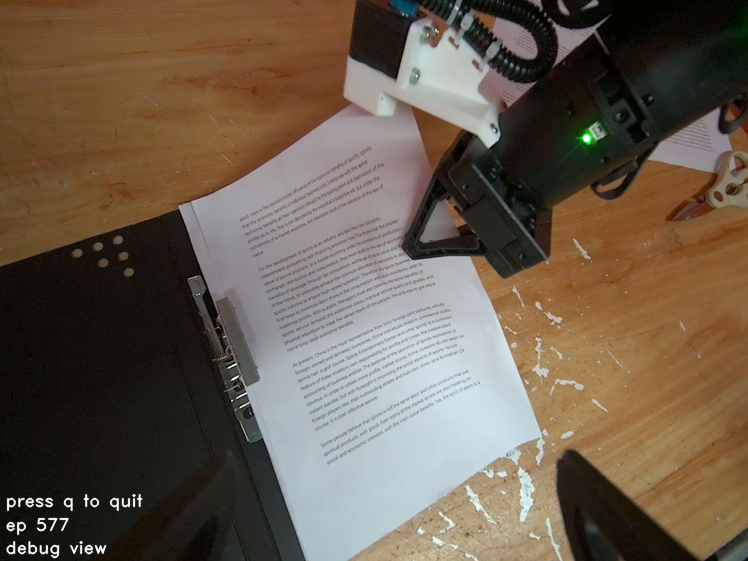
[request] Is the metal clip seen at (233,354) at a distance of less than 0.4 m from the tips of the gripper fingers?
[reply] Yep.
